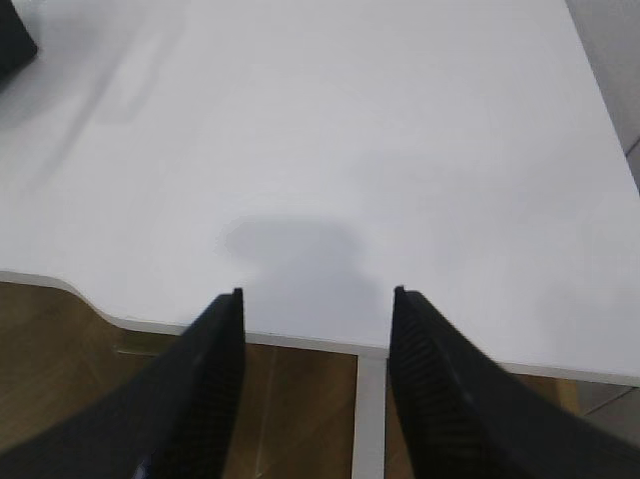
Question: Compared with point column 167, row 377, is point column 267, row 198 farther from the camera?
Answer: yes

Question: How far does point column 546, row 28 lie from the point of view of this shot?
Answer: approximately 551 mm

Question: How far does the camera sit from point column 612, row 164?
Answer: approximately 436 mm

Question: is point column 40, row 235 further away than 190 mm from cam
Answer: yes

